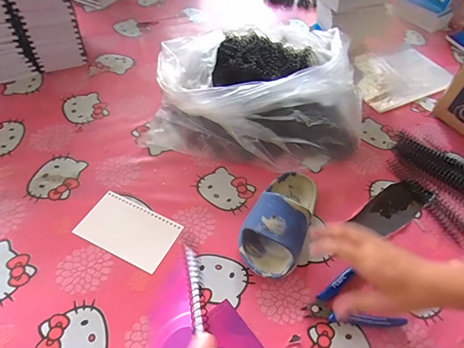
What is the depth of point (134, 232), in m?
0.46
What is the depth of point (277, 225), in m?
0.43
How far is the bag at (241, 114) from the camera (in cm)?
60.9
